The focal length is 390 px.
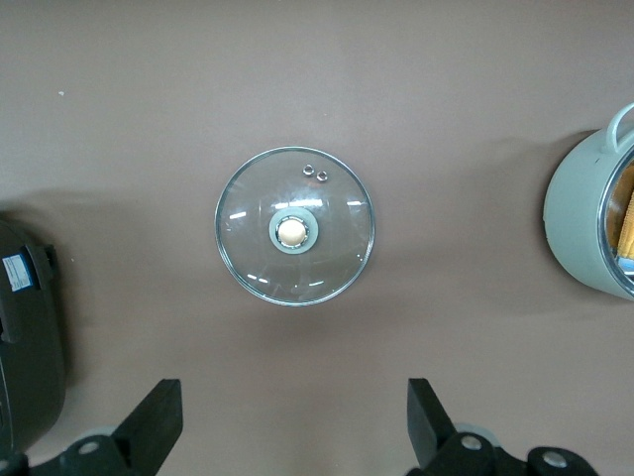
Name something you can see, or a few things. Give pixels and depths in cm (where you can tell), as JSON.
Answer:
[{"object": "pot", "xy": [584, 233], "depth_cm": 48.5}, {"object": "glass lid", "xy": [294, 226]}]

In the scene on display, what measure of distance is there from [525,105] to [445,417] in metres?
0.564

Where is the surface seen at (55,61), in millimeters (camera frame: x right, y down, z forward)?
(-375, -256, 541)

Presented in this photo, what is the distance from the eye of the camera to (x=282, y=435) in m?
0.632

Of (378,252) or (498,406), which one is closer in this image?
(378,252)

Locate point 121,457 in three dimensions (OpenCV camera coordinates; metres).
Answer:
(-0.053, 0.057, 0.101)

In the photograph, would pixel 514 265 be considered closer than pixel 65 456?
No

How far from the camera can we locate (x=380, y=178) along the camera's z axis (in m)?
0.568

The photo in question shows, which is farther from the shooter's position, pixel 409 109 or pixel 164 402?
pixel 409 109

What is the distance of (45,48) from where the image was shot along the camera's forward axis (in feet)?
1.764

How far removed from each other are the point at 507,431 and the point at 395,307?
289 mm

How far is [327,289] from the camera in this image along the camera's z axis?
1.935 ft

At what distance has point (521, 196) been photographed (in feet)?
1.879

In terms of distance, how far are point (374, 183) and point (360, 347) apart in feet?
0.842

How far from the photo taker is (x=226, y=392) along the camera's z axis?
2.035 feet

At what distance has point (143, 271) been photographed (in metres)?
0.590

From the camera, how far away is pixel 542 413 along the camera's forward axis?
62.6 cm

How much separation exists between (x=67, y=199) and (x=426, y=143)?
1.774ft
